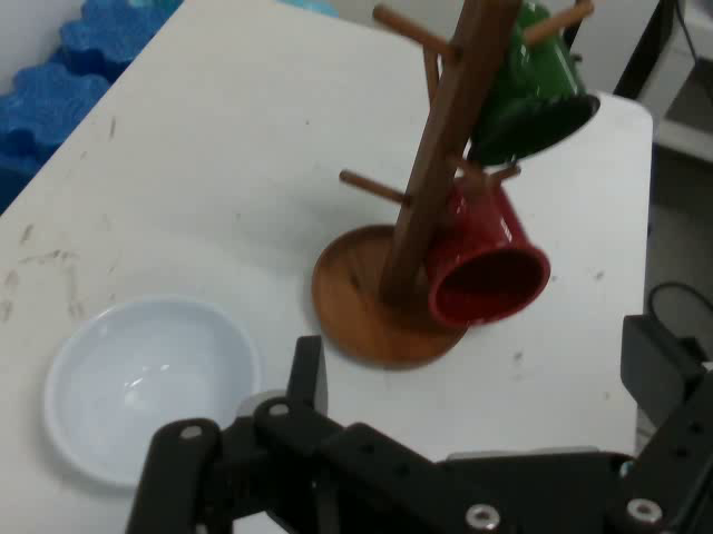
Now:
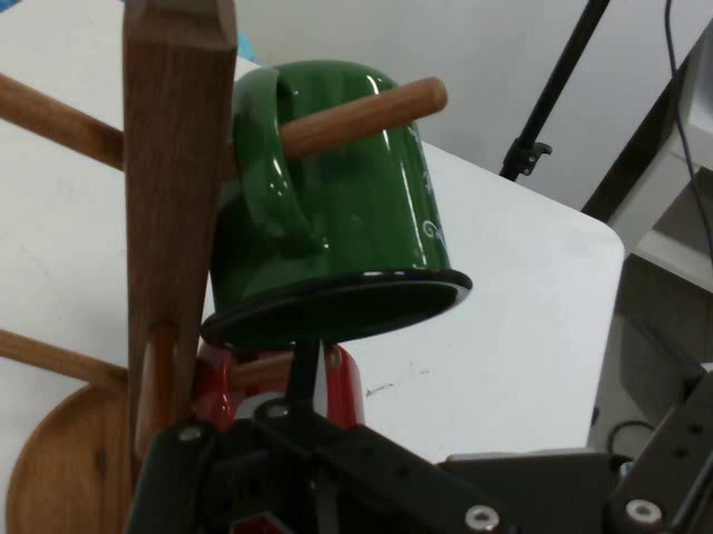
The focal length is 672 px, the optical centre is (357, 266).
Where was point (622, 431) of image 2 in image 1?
[660, 289]
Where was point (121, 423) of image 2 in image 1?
[359, 260]
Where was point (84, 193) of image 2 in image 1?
[278, 131]
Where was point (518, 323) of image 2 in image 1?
[587, 178]
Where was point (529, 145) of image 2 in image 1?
hidden
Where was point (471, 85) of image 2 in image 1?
hidden
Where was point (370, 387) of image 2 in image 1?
hidden
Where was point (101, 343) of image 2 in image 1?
[325, 221]
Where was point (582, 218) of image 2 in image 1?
[619, 102]
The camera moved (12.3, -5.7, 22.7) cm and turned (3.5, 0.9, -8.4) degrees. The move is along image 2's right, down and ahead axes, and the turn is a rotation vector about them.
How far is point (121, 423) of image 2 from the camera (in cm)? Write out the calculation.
In image 1: (359, 260)
Lens distortion: small
Corrected for the turn = (359, 260) rotated by (-3.5, -0.9, 8.4) degrees = (346, 301)
Shift in x = 346 - 121 = 225 px
Pixels from centre = 346 - 357 = -11 px
Depth = (focal length * move right - pixels from centre * move ahead) / shift = (672 * 12.3 - (-11) * 22.7) / 225 = (8265.6 - (-249.7)) / 225 = 8515.3 / 225 = 37.8 cm
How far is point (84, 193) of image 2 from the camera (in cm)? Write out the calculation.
In image 1: (278, 131)
Lens distortion: small
Corrected for the turn = (278, 131) rotated by (-3.5, -0.9, 8.4) degrees = (286, 162)
Shift in x = 286 - 84 = 202 px
Pixels from centre = 286 - 357 = -71 px
Depth = (focal length * move right - pixels from centre * move ahead) / shift = (672 * 12.3 - (-71) * 22.7) / 202 = (8265.6 - (-1611.7)) / 202 = 9877.3 / 202 = 48.9 cm
